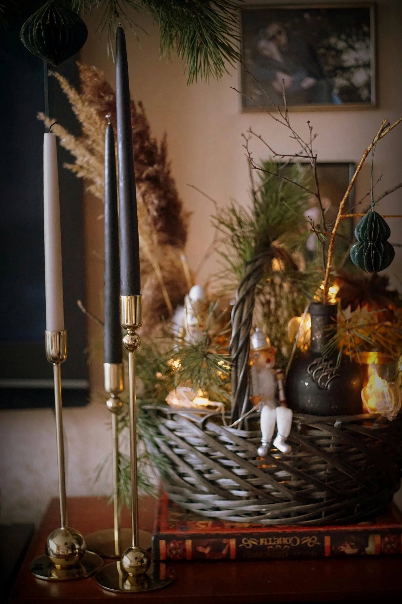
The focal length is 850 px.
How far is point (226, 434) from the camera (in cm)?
91.9
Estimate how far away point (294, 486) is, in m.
0.929
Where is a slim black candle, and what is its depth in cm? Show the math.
Location: (126, 175)
Edges: (119, 25), (130, 295)
Apparent size = sqrt((130 - 119)**2 + (295 - 25)**2) = 270 px
Physical size ~ 27.3 cm
Depth = focal length * physical size / apparent size = 850 * 27.3 / 270 = 85.9 cm
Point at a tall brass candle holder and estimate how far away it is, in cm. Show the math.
Location: (134, 556)
Edges: (131, 295), (134, 590)
Apparent size = sqrt((134 - 131)**2 + (590 - 295)**2) = 295 px
Physical size ~ 31.3 cm
Depth = focal length * physical size / apparent size = 850 * 31.3 / 295 = 90.2 cm
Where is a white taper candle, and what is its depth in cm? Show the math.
Location: (52, 236)
Edges: (49, 134), (56, 330)
Apparent size = sqrt((56 - 49)**2 + (330 - 134)**2) = 196 px
Physical size ~ 21.0 cm
Depth = focal length * physical size / apparent size = 850 * 21.0 / 196 = 91.1 cm
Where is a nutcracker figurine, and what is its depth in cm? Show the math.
Location: (268, 395)
Edges: (257, 328), (280, 450)
Apparent size = sqrt((280 - 257)**2 + (450 - 328)**2) = 124 px
Physical size ~ 14.0 cm
Depth = focal length * physical size / apparent size = 850 * 14.0 / 124 = 96.0 cm
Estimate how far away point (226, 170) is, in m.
1.163
